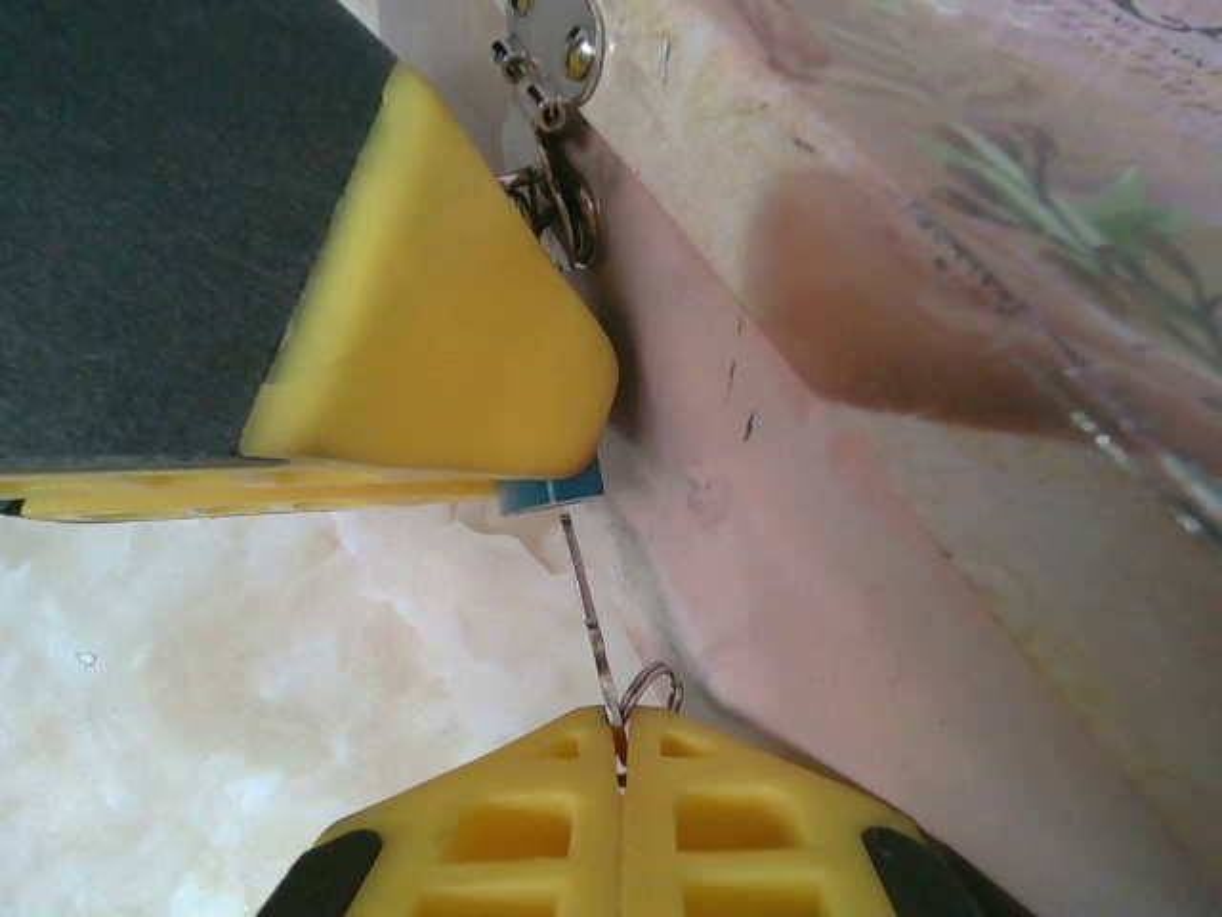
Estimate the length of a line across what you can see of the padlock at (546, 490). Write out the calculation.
Physical size ≈ 1.4 cm
Opposite edges: (498, 504), (599, 476)
Size in pixels = √((599 - 498)² + (504 - 476)²) = 105 px
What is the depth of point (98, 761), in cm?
19.1
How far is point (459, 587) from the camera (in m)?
0.198
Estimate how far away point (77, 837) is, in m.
0.182
